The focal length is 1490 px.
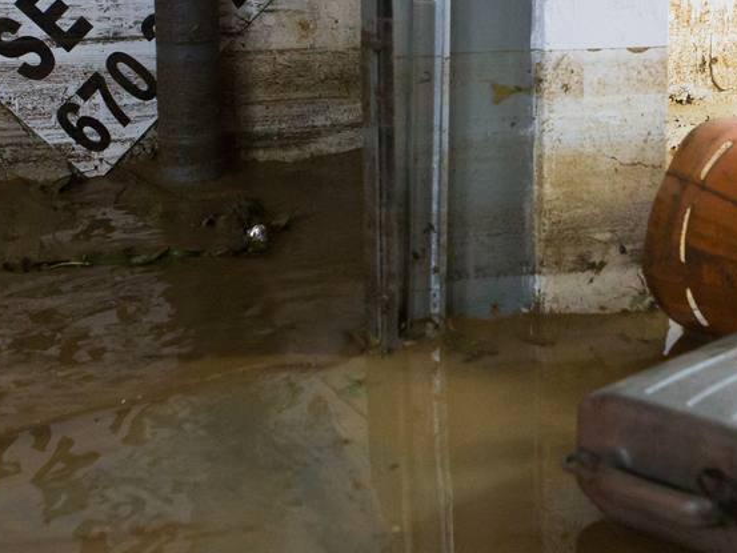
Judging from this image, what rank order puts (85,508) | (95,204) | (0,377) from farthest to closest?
(95,204)
(0,377)
(85,508)

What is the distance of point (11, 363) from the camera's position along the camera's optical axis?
392 cm

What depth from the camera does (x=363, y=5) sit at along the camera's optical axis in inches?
150

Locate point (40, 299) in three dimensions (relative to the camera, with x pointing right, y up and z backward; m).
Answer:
(-0.94, -0.06, -4.47)

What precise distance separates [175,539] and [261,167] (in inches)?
134

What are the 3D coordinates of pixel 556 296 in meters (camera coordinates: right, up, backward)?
(0.53, -0.06, -4.14)

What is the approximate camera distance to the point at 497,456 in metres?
3.24

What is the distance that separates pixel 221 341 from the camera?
4038 millimetres

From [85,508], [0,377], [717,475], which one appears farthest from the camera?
[0,377]

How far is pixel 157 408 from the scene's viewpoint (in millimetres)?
3567

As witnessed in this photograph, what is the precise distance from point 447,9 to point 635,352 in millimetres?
1019

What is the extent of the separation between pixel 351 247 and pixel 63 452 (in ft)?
5.89

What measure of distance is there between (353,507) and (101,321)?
56.9 inches

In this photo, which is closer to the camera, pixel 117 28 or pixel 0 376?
pixel 0 376

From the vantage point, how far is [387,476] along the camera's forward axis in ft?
10.4

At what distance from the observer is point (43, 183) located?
19.3 feet

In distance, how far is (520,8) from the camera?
3.91 m

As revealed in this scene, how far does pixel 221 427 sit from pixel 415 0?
118 cm

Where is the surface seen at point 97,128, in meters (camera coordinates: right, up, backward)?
(-1.05, 0.59, -5.99)

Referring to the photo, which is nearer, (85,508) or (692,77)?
(85,508)

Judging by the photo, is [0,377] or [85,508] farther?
[0,377]

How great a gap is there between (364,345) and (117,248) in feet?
4.43

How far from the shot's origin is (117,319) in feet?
14.0
